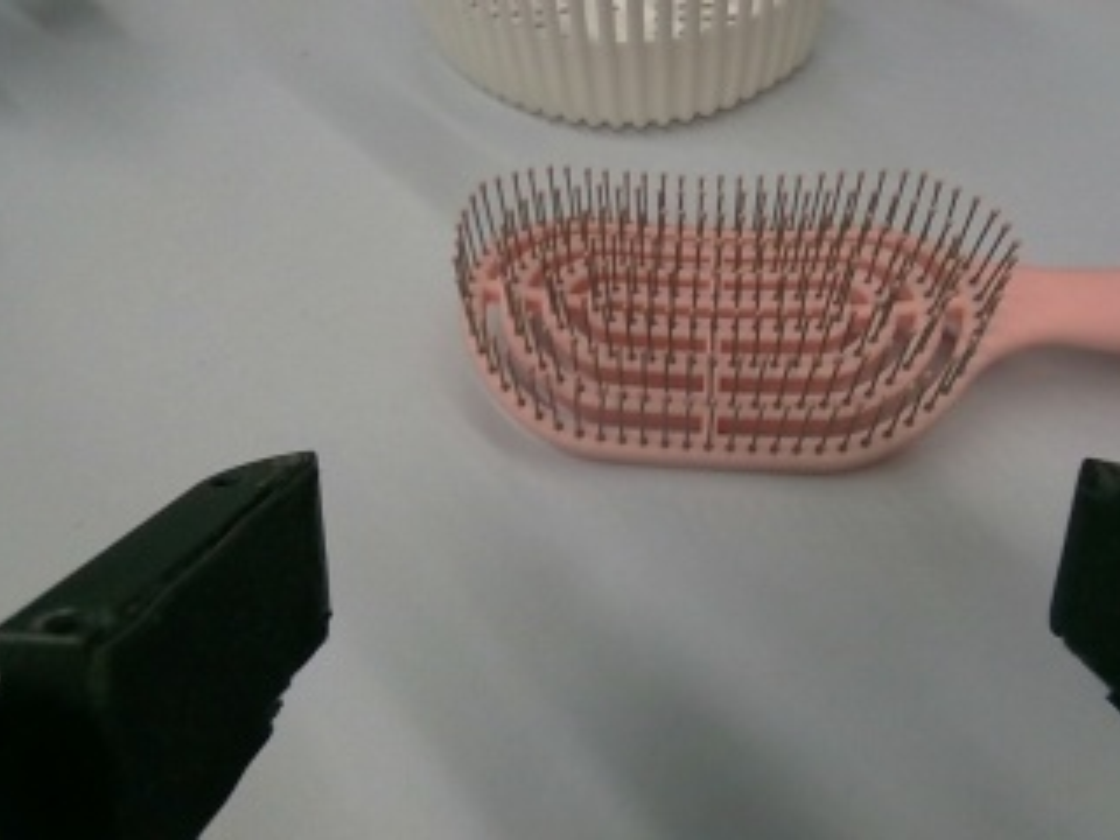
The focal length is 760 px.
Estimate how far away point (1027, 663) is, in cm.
14.6
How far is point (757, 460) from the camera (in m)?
0.168
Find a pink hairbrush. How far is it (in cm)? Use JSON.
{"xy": [722, 323], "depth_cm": 18.1}
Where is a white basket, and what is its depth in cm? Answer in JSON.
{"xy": [603, 61], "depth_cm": 21.3}
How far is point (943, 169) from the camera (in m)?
0.218
